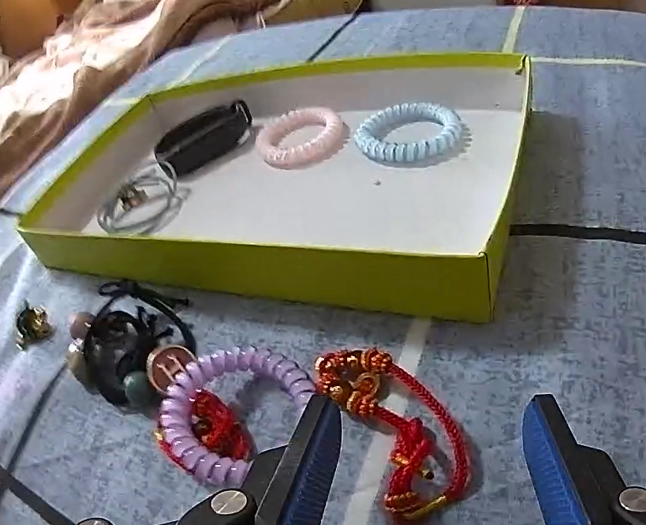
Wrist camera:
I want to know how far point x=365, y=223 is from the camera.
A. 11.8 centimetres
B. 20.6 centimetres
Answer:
B. 20.6 centimetres
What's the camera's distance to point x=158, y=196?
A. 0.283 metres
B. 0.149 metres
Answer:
A. 0.283 metres
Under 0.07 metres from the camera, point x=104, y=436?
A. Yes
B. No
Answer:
B. No
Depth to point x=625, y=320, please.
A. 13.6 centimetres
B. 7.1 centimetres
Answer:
A. 13.6 centimetres
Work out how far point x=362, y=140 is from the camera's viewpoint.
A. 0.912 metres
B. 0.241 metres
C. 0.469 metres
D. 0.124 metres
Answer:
B. 0.241 metres
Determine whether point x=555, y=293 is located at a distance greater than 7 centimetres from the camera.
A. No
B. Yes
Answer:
B. Yes
